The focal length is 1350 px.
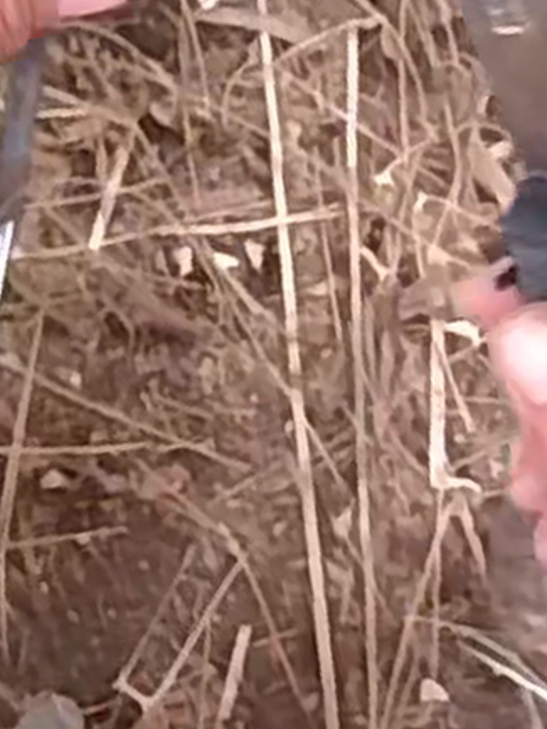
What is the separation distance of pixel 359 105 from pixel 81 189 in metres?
0.357

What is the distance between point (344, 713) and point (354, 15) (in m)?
0.841

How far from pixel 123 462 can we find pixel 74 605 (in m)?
0.166

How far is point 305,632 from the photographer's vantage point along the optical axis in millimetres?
1457

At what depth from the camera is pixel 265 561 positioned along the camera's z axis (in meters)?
1.478

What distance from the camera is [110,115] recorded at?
1632 millimetres

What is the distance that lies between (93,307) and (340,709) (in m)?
0.529

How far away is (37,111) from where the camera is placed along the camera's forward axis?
1.625m

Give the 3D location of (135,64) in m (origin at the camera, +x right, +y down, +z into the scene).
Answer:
(-0.170, -0.369, 1.648)

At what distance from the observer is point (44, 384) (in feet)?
5.023

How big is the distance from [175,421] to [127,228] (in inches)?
9.45

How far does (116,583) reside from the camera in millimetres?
1474

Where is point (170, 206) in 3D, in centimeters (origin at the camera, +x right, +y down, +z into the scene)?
(-12.3, -18.9, 160.1)

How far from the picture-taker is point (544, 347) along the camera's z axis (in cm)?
24.3

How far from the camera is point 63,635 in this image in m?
1.450

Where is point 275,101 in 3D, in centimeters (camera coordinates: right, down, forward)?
(0.2, -32.3, 164.5)

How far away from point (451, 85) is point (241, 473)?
57.7 centimetres

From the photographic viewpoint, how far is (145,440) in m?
1.528
